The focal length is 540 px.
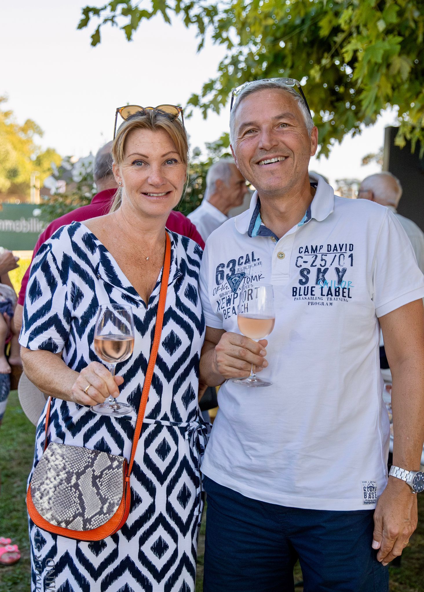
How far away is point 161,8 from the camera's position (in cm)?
413

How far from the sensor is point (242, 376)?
70.9 inches

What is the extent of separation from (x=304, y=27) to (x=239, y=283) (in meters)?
4.43

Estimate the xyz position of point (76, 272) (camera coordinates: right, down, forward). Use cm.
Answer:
(-47, -8, 187)

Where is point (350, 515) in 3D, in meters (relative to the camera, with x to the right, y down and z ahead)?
(0.43, 0.69, 1.71)

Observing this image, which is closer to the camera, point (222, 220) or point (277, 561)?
point (277, 561)

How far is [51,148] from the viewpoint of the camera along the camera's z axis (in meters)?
53.6

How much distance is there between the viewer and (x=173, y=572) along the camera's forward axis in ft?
6.13

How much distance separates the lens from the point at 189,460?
1947mm

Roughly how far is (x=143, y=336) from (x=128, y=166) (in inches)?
25.5

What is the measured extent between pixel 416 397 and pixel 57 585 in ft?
4.35

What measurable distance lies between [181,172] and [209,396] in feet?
3.89

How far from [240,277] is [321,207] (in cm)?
38

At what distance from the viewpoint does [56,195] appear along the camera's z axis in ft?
22.6

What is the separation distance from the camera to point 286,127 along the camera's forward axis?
199cm

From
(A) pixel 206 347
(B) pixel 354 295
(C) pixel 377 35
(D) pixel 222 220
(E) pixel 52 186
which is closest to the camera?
(B) pixel 354 295

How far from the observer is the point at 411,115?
15.9ft

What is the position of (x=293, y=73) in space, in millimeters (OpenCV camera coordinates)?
(844, -2318, 5641)

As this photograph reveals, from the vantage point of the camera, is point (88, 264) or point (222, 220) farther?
point (222, 220)

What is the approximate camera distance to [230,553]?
74.4 inches

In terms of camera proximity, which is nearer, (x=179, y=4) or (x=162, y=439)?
(x=162, y=439)

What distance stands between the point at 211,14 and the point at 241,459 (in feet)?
15.2

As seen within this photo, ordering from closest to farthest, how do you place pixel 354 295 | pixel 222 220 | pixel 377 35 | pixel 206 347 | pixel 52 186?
pixel 354 295 < pixel 206 347 < pixel 377 35 < pixel 222 220 < pixel 52 186
